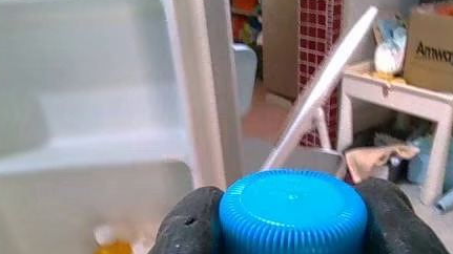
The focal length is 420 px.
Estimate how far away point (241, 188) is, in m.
0.093
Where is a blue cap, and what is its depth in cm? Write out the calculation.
Position in the image: (292, 224)
Edges: (224, 239), (363, 239)
Span in pixels = 363 − 224 = 139 px
True span ≈ 2.7 cm
Depth = focal length × true span / span in pixels = 420 × 2.7 / 139 = 8.2 cm
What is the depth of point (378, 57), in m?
1.655
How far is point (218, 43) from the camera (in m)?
0.516
